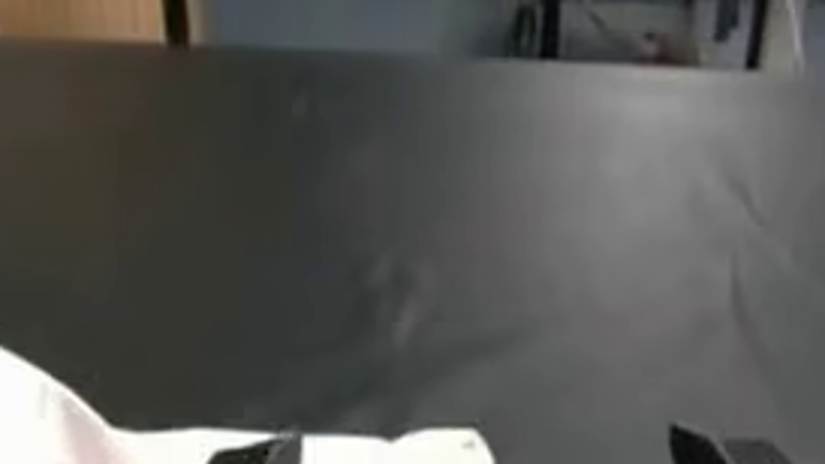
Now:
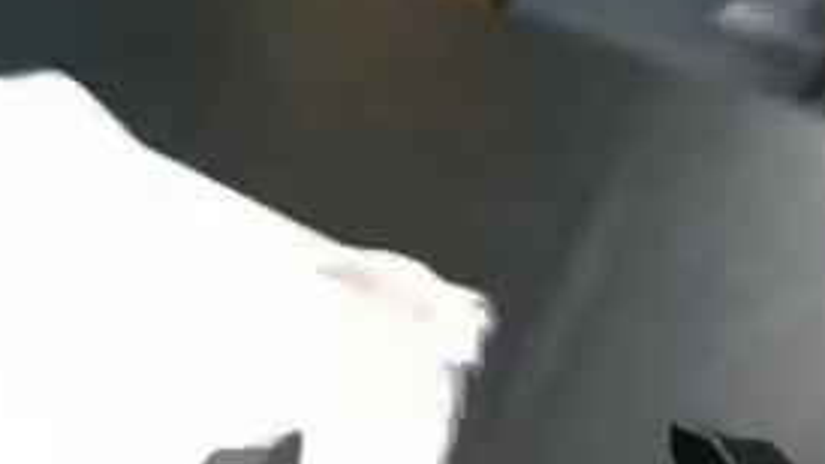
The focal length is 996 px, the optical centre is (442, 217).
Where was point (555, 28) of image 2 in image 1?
[108, 52]
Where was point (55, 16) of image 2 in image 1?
out of view
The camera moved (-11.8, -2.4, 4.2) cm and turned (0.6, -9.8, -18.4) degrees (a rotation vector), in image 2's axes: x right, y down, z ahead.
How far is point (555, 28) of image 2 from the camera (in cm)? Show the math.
Match in image 1: (108, 52)
Lens distortion: small
With the camera's turn undone = (108, 52) rotated by (-0.6, 9.8, 18.4) degrees = (350, 2)
Parallax in x = 350 - 555 = -205 px
Pixels from centre = 350 - 442 = -92 px
Depth = (focal length * move right - pixels from centre * move ahead) / parallax = (996 * (-11.8) - (-92) * 4.2) / (-205) = (-11752.8 - (-386.4)) / (-205) = -11366.4 / (-205) = 55.4 cm
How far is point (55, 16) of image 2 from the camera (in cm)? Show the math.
Match in image 1: out of view, so can't triangulate
Depth: about 43.5 cm
